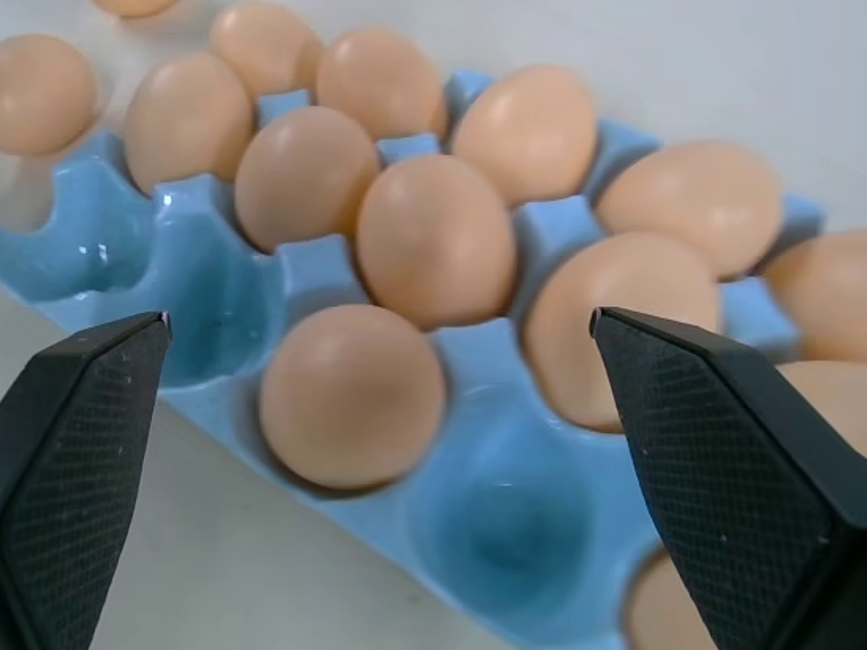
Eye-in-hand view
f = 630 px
If the cups were moved slightly leftward in the frame, would it get farther from the egg at (350,394) in the image?
yes
If something is placed just left of the cups in the picture, is it on the side of the cups that faces the egg at (350,394)?
no
